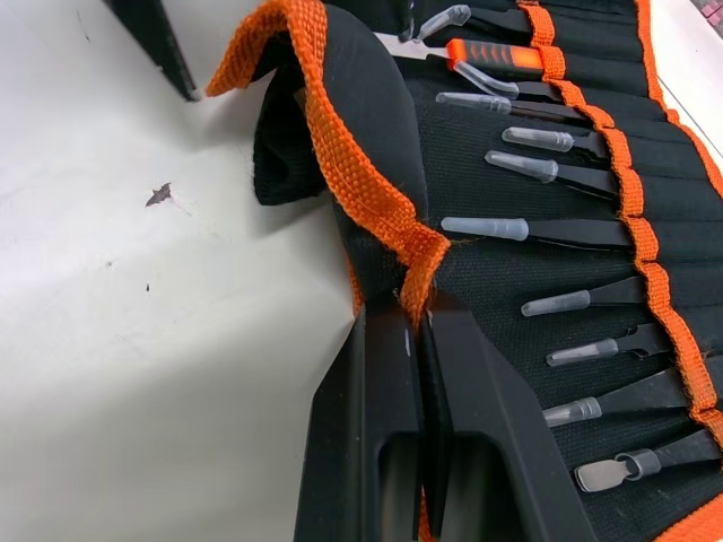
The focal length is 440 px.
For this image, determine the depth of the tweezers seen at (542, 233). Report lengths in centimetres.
About 12.3 cm.
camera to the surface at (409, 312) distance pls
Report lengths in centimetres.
About 8.2 cm.
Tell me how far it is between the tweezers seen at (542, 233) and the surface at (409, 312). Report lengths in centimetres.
About 6.1 cm.
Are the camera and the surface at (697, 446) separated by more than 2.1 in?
Yes.
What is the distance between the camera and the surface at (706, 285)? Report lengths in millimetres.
About 137 mm.
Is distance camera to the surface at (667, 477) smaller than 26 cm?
Yes.
